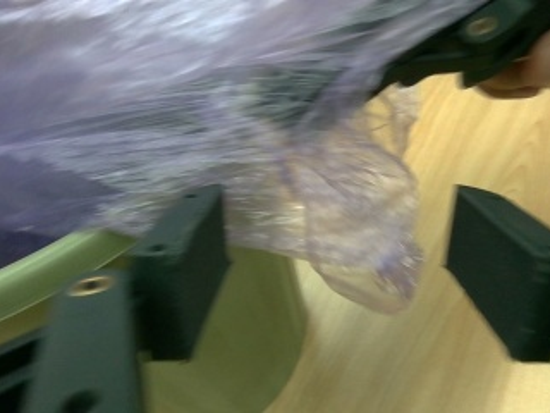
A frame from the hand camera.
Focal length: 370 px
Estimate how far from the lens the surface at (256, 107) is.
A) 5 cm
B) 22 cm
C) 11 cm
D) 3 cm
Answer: C
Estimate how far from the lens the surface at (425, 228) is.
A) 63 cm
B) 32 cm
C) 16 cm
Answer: B
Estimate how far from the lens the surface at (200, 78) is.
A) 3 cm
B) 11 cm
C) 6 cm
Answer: B
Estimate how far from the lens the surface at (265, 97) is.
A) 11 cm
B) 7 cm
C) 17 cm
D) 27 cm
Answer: A
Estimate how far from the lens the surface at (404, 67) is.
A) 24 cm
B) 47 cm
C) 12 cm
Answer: C
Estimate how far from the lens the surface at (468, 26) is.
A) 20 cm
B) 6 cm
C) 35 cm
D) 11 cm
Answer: D
